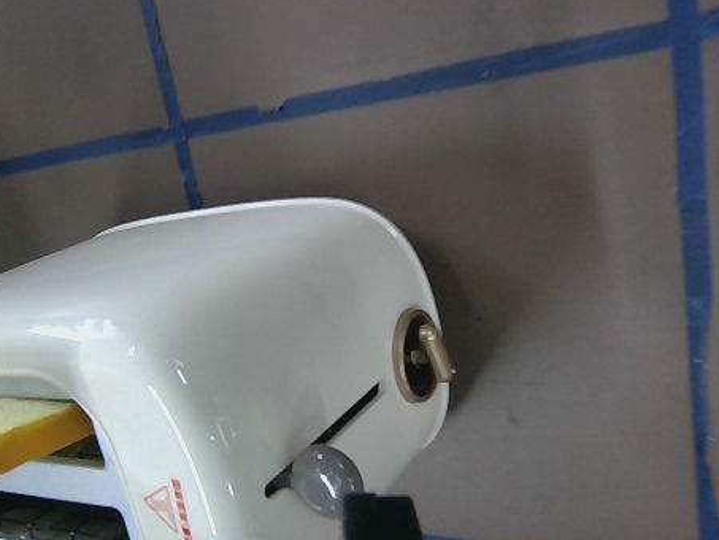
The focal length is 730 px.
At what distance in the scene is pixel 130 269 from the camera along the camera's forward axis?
282mm

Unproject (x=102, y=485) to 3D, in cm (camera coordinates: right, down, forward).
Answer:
(-8.9, 7.5, 25.1)

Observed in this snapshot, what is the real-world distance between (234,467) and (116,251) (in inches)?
5.48

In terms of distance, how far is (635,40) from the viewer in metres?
0.273

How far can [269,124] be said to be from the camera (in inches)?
14.21

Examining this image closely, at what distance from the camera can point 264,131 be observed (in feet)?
1.192

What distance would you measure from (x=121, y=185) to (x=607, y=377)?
282mm

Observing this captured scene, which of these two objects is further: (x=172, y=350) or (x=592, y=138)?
(x=592, y=138)

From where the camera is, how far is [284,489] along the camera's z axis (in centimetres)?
23.8

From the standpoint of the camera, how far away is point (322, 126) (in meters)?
0.347

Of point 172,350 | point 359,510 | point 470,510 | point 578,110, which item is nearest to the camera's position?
point 359,510

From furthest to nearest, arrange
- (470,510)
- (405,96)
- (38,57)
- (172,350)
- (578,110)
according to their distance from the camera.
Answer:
(38,57)
(470,510)
(405,96)
(578,110)
(172,350)

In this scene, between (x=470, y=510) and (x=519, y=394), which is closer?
(x=519, y=394)

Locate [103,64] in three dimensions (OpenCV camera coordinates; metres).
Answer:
(-0.141, -0.113, 0.398)

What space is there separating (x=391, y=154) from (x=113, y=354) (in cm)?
16.3

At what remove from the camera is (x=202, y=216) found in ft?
1.236

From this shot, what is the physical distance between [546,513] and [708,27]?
0.228 metres

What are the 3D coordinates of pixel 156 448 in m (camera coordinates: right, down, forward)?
(-0.063, 0.055, 0.225)

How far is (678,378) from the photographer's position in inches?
12.11

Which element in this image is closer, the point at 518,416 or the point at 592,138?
the point at 592,138

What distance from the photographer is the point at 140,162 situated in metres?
0.410

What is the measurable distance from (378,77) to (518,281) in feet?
0.359

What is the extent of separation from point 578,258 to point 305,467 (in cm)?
15.0
